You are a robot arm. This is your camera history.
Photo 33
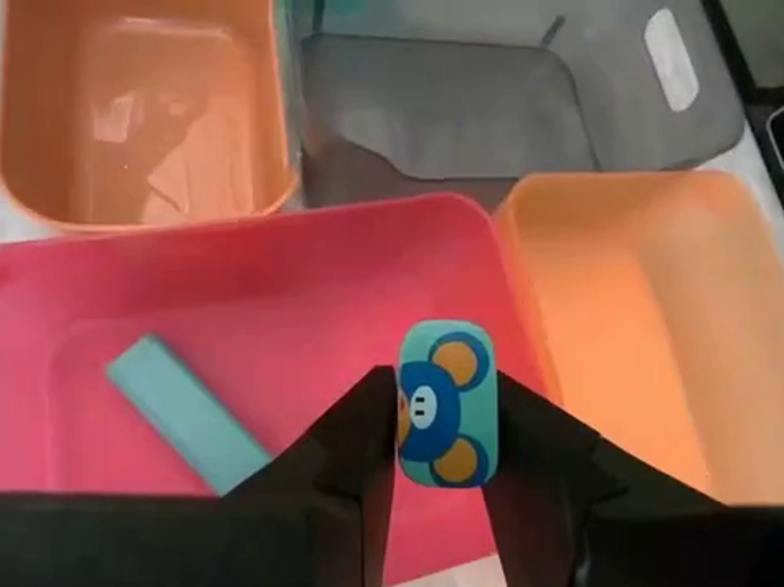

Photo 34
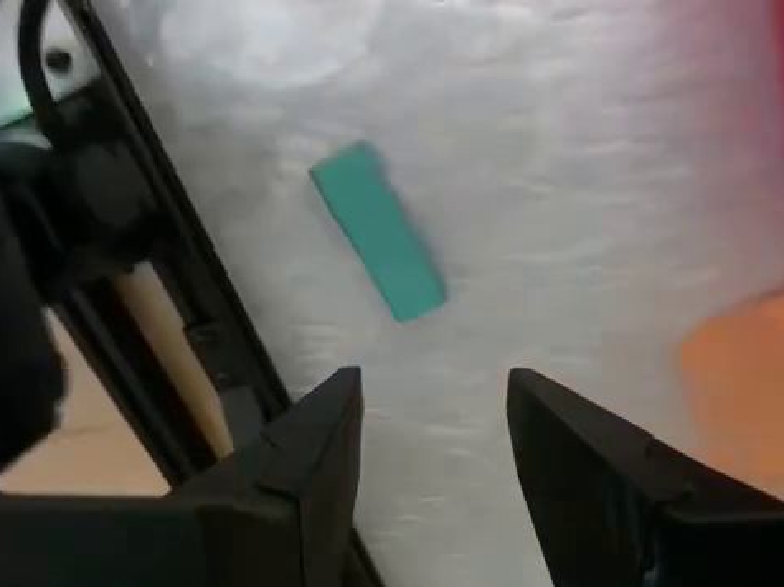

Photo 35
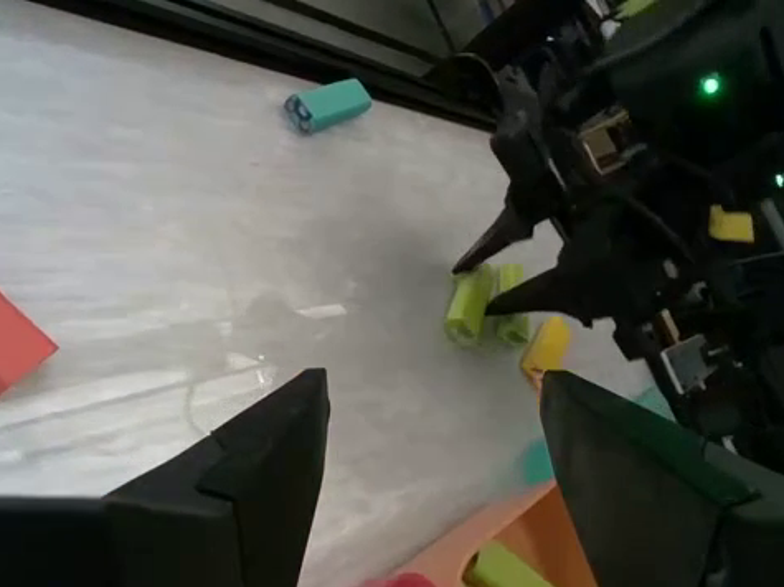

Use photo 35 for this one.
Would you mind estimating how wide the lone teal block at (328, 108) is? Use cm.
2.6 cm
